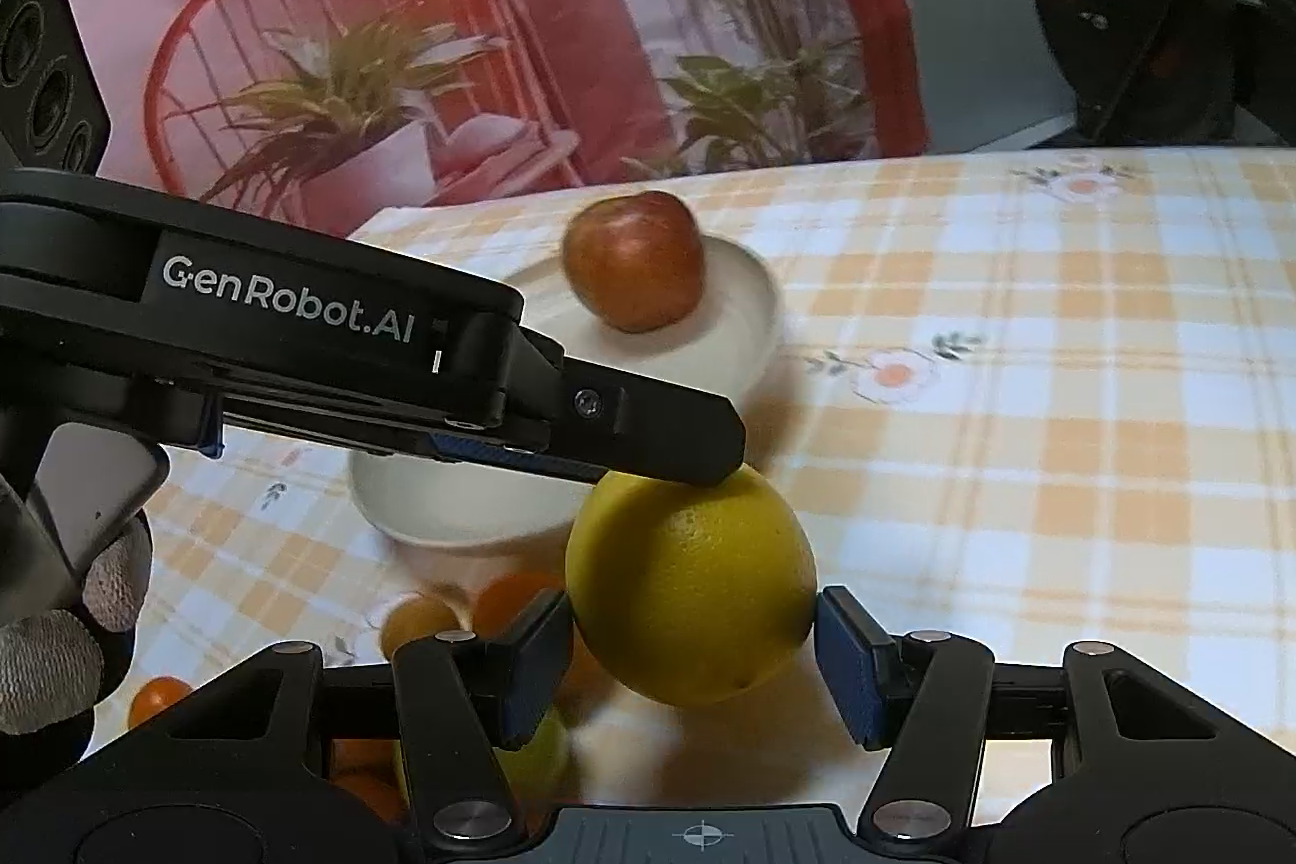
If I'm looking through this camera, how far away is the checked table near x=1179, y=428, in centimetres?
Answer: The depth is 20.7 centimetres.
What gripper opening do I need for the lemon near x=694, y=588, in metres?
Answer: Around 0.047 metres across.
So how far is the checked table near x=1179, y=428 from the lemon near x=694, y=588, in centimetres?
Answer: Estimated: 17.9 centimetres.
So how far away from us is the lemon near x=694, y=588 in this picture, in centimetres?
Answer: About 12.9 centimetres from the camera.
